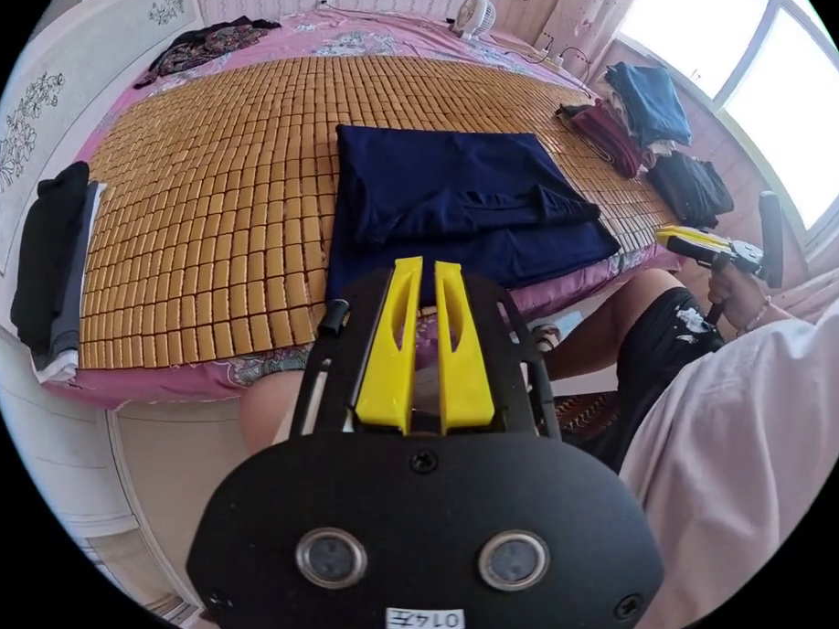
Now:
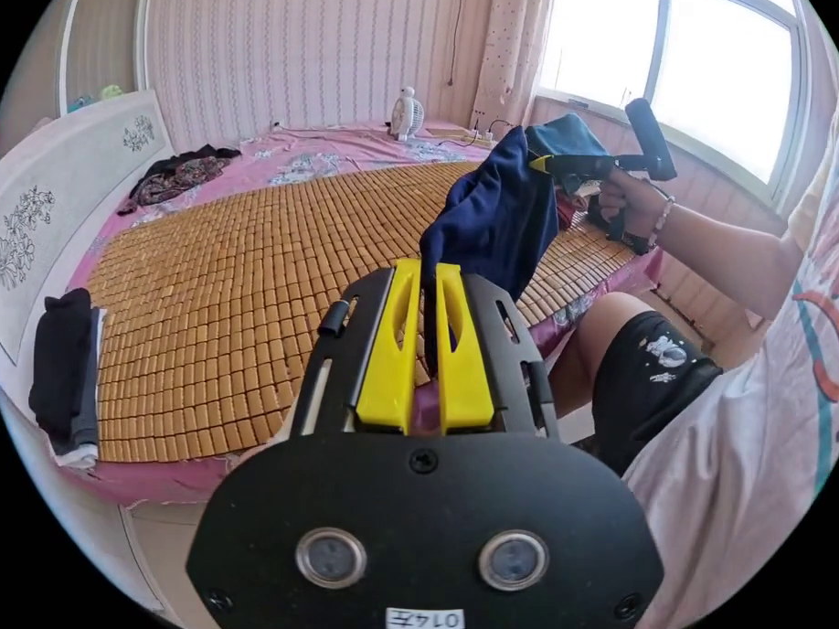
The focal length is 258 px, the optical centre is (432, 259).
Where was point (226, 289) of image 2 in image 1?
[253, 154]
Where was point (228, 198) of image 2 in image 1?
[265, 64]
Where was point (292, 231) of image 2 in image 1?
[340, 101]
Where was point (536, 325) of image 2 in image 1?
[592, 264]
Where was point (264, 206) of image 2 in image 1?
[307, 73]
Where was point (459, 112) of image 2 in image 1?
[526, 29]
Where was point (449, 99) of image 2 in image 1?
[519, 13]
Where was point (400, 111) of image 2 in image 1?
[470, 8]
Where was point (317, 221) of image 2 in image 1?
[369, 96]
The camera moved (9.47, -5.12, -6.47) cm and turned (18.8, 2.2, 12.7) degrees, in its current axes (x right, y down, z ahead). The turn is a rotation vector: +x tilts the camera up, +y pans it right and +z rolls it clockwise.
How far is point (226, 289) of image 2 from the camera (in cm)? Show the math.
Same point in image 1: (253, 154)
Lens distortion: too large to triangulate
Depth ≈ 46.3 cm
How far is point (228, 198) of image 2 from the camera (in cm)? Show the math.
Same point in image 1: (265, 64)
Lens distortion: too large to triangulate
Depth ≈ 78.3 cm
